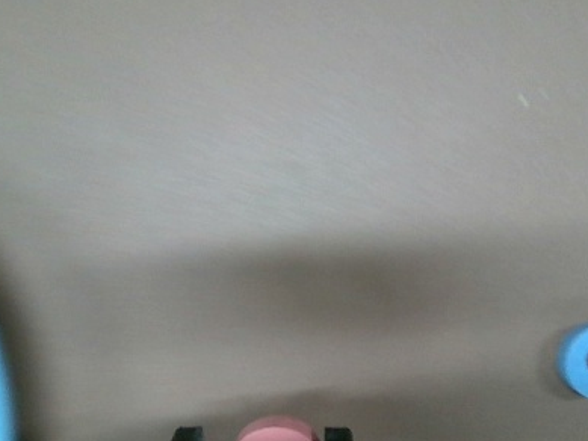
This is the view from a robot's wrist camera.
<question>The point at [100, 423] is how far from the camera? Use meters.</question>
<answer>0.197 m</answer>
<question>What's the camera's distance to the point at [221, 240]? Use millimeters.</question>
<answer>196 mm</answer>
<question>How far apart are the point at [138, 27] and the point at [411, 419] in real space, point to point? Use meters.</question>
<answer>0.160 m</answer>
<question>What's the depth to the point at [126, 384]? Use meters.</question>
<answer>0.197 m</answer>
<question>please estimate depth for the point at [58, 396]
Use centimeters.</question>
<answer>19.8 cm</answer>
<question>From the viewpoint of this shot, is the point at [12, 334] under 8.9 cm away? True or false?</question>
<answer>False</answer>
